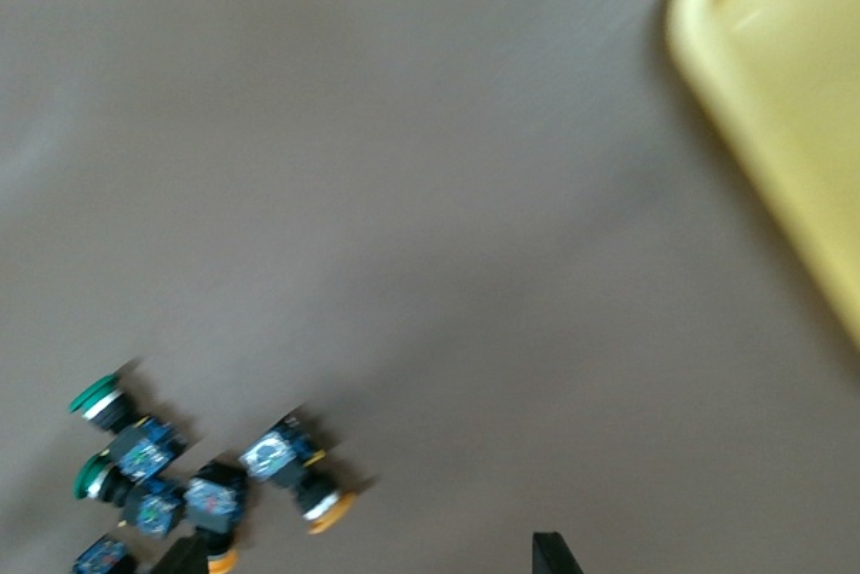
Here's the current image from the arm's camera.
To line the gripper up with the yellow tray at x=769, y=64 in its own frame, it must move 18.6 cm up.
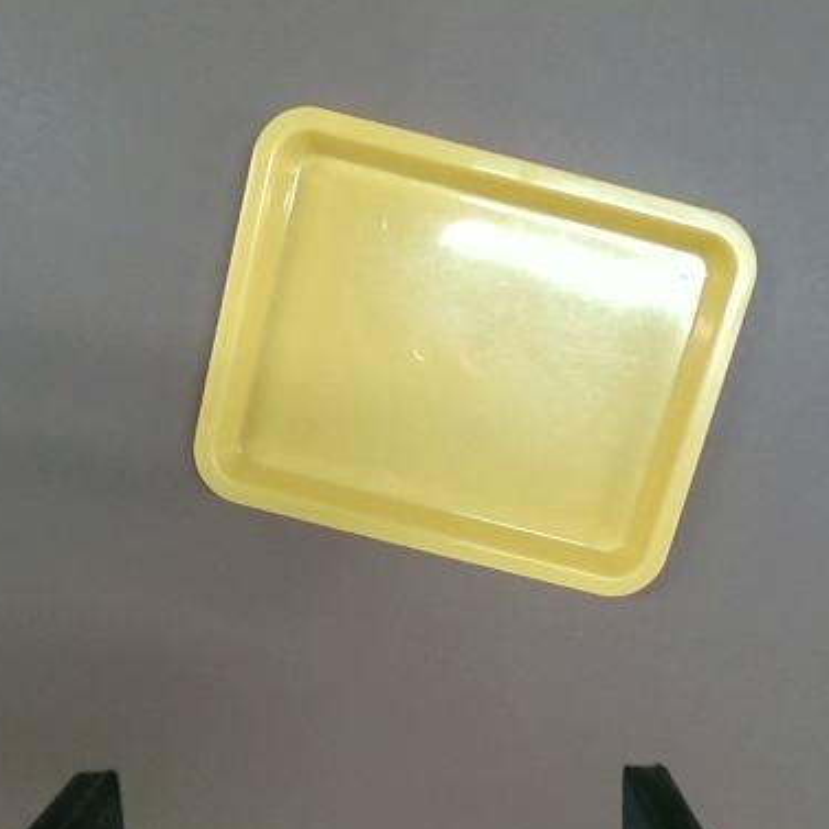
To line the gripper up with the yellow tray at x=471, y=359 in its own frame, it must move 8.9 cm up.
